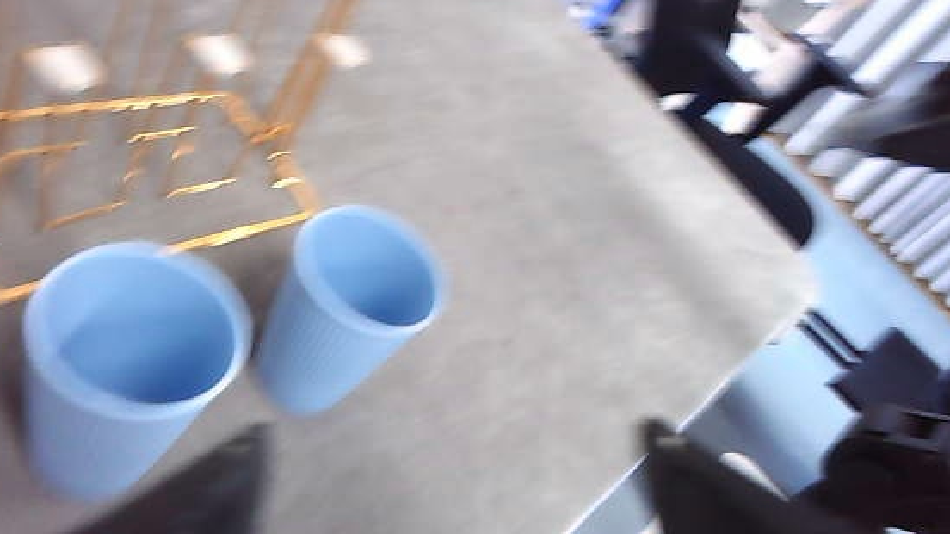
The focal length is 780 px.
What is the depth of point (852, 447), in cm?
52.0
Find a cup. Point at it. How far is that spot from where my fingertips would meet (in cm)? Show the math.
Where the fingertips would meet: at (454, 446), depth ≈ 13.3 cm
Cup: at (135, 326), depth ≈ 37.1 cm
Ahead = object depth - fingertip depth = 37.1 - 13.3 = 23.8 cm
Right of the fingertips ≈ -15.1 cm
Down from the fingertips ≈ -0.9 cm
Total distance = √(ahead² + right² + down²) = √(23.8² + (-15.1)² + (-0.9)²) = 28.2 cm
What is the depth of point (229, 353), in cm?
34.6
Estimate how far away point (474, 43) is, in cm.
84.7
